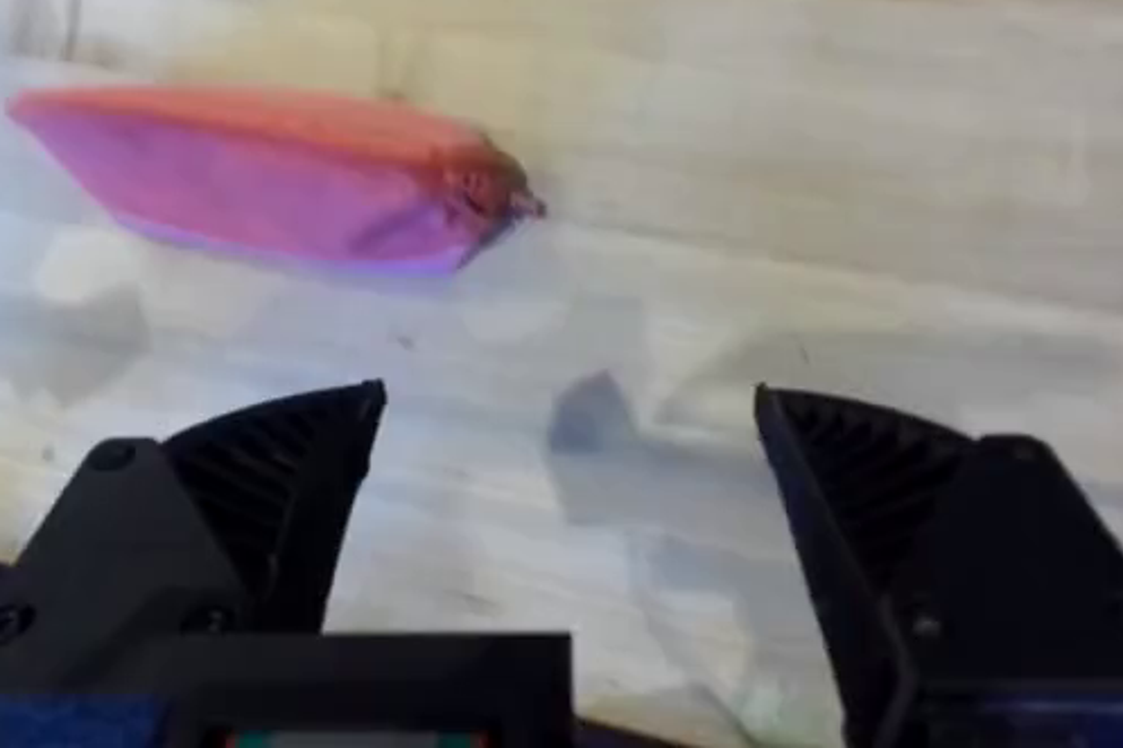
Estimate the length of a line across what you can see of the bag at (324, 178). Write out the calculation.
Actual span ≈ 23.5 cm
Endpoints: (42, 146), (538, 203)
Span in pixels = sqrt((538 - 42)^2 + (203 - 146)^2) = 499 px
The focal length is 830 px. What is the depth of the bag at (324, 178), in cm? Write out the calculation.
Depth = focal length * actual span / span in pixels = 830 * 23.5 / 499 = 39.1 cm
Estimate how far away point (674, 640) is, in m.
0.406
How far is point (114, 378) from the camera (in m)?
0.459
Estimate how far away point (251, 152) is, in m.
0.366
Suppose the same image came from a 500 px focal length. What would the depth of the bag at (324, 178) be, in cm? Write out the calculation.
Depth = focal length * actual span / span in pixels = 500 * 23.5 / 499 = 23.5 cm
